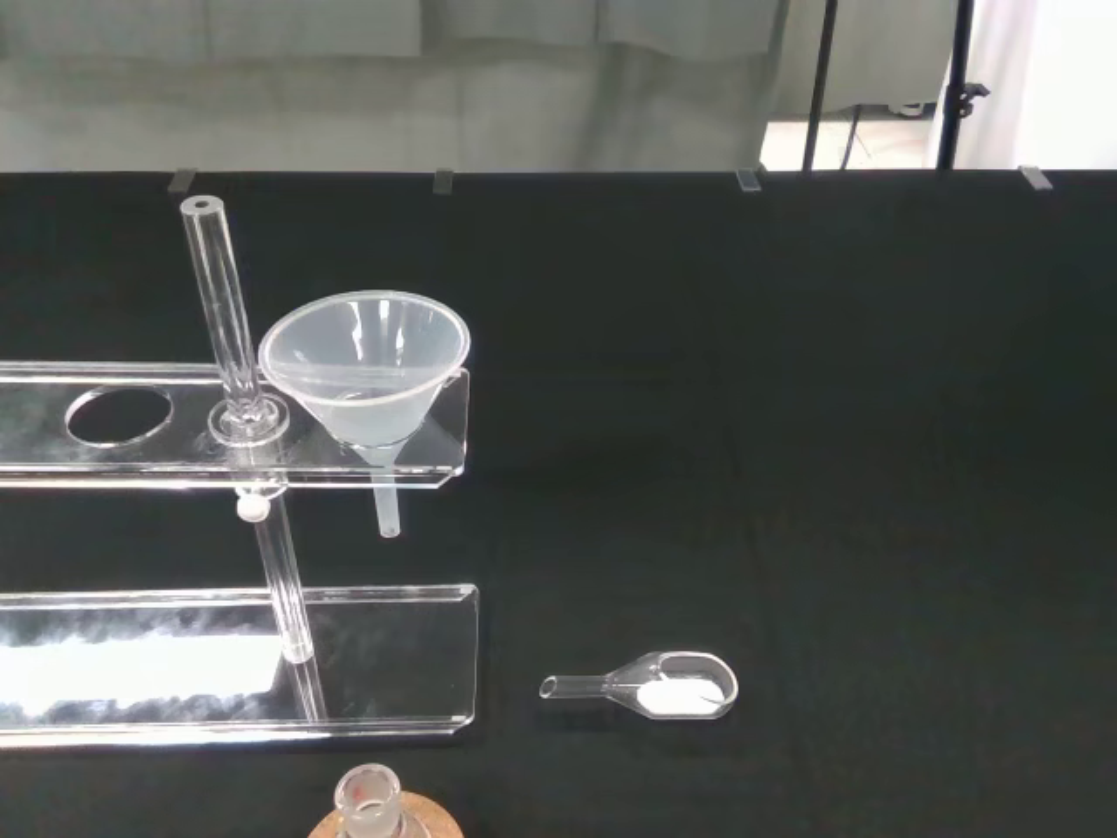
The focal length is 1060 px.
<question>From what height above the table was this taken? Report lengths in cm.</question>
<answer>The camera is at 49.2 cm.</answer>
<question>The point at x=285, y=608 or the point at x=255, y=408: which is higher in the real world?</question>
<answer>It's the point at x=255, y=408.</answer>
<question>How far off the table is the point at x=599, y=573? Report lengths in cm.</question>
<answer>It's 0.0 cm up.</answer>
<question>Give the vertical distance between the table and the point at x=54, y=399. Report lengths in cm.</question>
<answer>Its height is 18.6 cm.</answer>
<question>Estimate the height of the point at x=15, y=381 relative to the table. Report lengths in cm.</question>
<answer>It's 18.7 cm up.</answer>
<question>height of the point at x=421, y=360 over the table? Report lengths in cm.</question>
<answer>Its height is 19.6 cm.</answer>
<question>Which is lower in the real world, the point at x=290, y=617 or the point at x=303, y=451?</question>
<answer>It's the point at x=290, y=617.</answer>
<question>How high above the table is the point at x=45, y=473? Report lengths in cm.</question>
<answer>It's 18.3 cm up.</answer>
